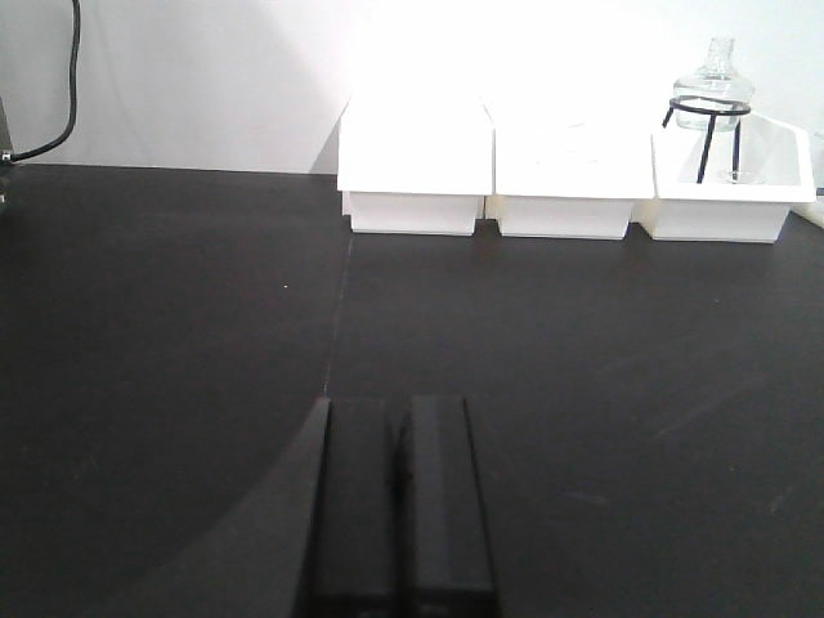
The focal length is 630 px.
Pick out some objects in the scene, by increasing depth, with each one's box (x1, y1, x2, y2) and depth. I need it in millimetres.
1. black metal stand: [662, 95, 751, 184], 654 mm
2. clear glass bottle: [673, 37, 754, 131], 660 mm
3. white plastic bin: [635, 112, 815, 243], 688 mm

